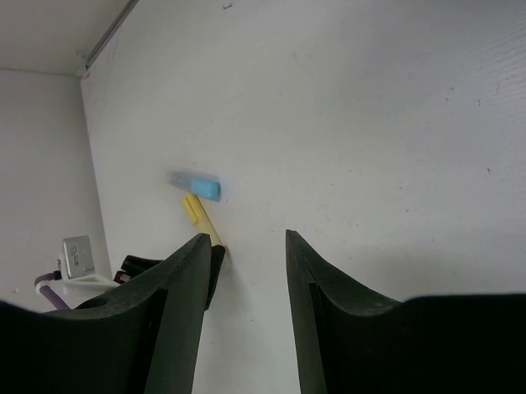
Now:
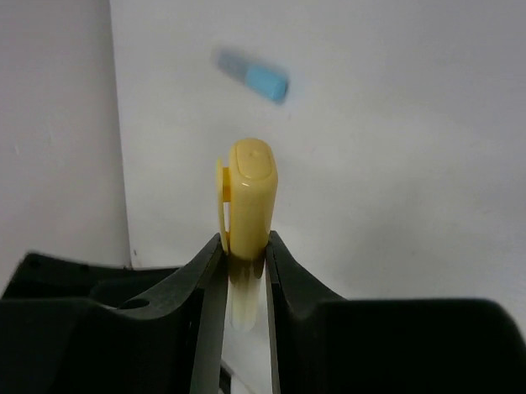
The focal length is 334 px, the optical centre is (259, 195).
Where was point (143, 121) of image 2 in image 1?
[122, 243]
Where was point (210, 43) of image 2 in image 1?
[164, 169]
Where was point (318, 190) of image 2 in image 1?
[256, 256]
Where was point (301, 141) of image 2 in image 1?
[236, 222]
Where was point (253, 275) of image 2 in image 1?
moved
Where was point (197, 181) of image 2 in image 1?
hidden
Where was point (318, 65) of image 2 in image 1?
[234, 166]
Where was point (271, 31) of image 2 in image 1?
[202, 151]
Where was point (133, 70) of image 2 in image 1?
[110, 204]
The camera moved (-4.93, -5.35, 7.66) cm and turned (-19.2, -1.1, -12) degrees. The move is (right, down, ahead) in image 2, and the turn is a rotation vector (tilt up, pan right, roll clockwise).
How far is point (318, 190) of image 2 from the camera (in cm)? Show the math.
Match in image 1: (256, 256)
Lens distortion: small
Corrected for the turn = (256, 256) rotated by (19.2, 1.1, 12) degrees = (262, 143)
Parallax in x = 262 − 318 = -56 px
Pixels from centre = 262 − 259 = 3 px
Depth = (focal length × move right − pixels from centre × move ahead) / parallax = (334 × (-4.93) − 3 × 7.66) / (-56) = (-1646.62 − 22.98) / (-56) = -1669.6 / (-56) = 29.8 cm
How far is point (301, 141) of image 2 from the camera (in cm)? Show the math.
Match in image 1: (236, 222)
Lens distortion: small
Corrected for the turn = (236, 222) rotated by (19.2, 1.1, 12) degrees = (249, 104)
Parallax in x = 249 − 301 = -52 px
Pixels from centre = 249 − 259 = -10 px
Depth = (focal length × move right − pixels from centre × move ahead) / parallax = (334 × (-4.93) − (-10) × 7.66) / (-52) = (-1646.62 − (-76.6)) / (-52) = -1570.02 / (-52) = 30.2 cm
